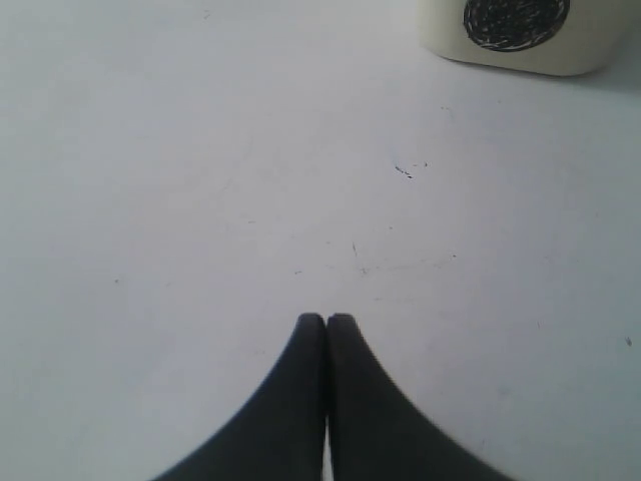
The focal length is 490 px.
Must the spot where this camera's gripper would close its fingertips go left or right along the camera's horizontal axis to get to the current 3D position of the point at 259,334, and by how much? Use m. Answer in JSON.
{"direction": "left", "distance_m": 0.029}

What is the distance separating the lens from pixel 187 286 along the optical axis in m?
0.252

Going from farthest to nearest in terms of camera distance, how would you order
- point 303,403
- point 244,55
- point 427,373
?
point 244,55 > point 427,373 > point 303,403

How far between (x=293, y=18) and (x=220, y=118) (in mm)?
159

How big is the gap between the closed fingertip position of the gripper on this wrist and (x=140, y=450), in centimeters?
12.4

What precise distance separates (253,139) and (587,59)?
0.824ft

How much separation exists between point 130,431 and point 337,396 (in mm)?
155

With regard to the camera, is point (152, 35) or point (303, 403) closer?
point (303, 403)

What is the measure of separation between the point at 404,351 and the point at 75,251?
0.589ft

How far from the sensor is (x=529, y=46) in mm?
363

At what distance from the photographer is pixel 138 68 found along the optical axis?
1.286 ft

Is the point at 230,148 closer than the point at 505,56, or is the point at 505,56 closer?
the point at 230,148

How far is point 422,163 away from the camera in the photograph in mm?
318

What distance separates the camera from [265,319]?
9.42 inches

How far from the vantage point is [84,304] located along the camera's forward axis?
0.244 meters

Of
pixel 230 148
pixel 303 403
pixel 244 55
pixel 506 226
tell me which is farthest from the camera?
pixel 244 55

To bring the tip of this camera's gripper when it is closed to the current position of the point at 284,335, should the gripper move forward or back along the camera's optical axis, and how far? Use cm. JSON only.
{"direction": "forward", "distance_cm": 11.4}

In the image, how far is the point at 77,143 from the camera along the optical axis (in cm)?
32.7

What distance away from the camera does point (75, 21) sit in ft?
1.455

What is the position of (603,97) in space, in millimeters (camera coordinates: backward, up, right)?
(-370, 89, 211)

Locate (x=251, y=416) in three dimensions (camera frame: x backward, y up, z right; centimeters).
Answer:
(-7.4, -3.0, -1.0)

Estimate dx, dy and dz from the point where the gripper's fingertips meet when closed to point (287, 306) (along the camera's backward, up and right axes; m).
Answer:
(-0.124, -0.012, -0.017)

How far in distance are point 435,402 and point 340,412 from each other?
5.91 inches

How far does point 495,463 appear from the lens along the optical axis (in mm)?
197

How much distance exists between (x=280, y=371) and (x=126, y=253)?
7.96 inches

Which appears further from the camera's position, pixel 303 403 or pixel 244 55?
pixel 244 55

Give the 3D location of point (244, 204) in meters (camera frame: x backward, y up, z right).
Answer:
(-0.291, 0.008, -0.044)
